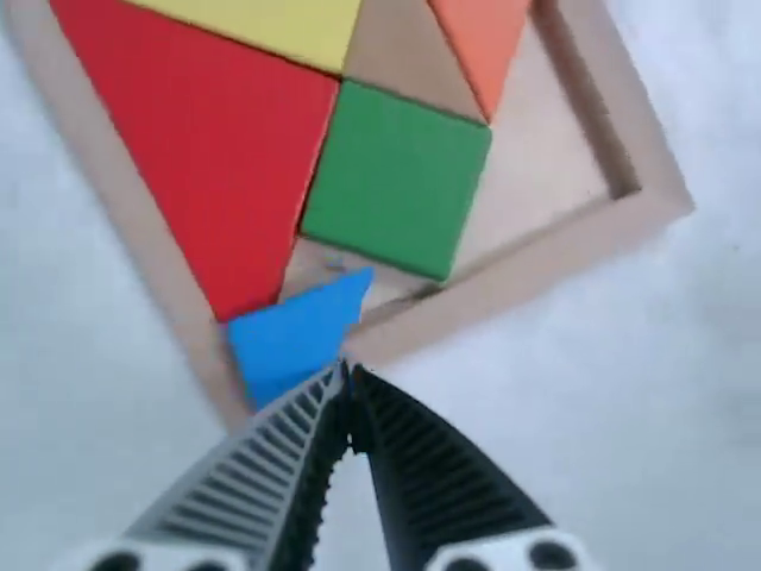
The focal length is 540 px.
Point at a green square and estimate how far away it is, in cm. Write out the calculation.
Pixel: (395, 179)
Endpoints: (371, 257), (420, 104)
Apparent size = sqrt((420 - 371)^2 + (257 - 104)^2) = 161 px
Actual size: about 3.4 cm
Depth = focal length * actual size / apparent size = 540 * 3.4 / 161 = 11.4 cm
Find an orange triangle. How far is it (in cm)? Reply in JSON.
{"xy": [482, 36], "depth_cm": 11.5}
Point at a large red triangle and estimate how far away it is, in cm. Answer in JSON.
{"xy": [203, 143], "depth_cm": 11.5}
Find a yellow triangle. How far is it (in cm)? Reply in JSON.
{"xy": [268, 24], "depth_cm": 11.2}
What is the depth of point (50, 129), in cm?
12.2
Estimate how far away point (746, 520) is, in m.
0.137
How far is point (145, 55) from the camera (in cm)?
11.2
